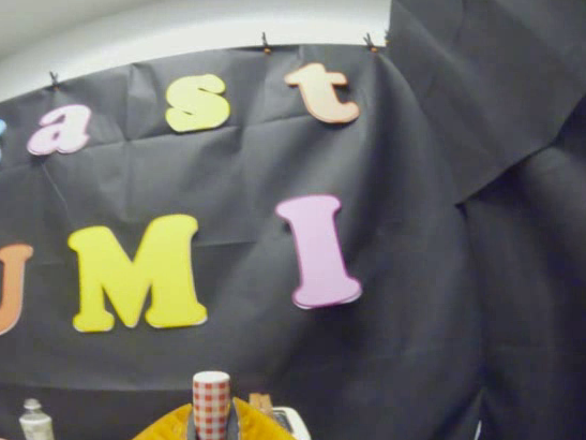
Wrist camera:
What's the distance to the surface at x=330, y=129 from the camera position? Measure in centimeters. 99.5
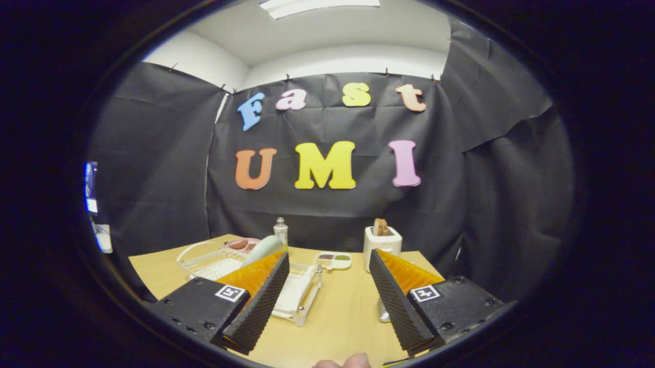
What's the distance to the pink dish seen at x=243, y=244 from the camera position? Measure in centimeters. 70.4
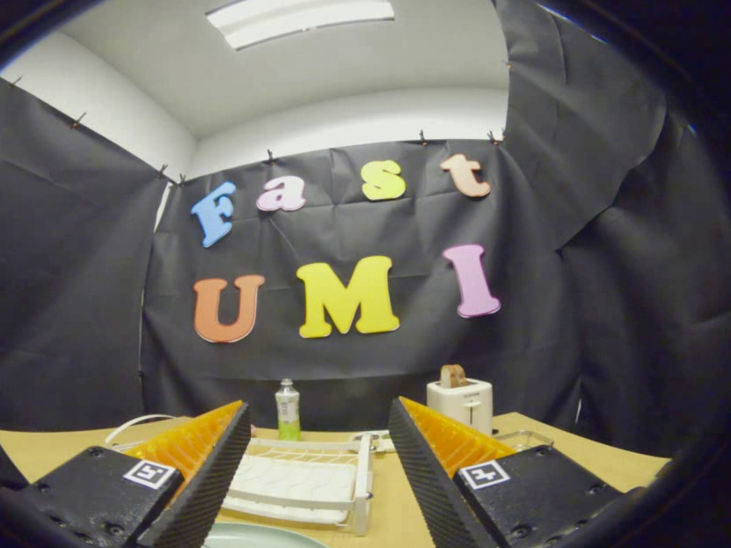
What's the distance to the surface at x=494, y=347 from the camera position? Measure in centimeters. 91.0
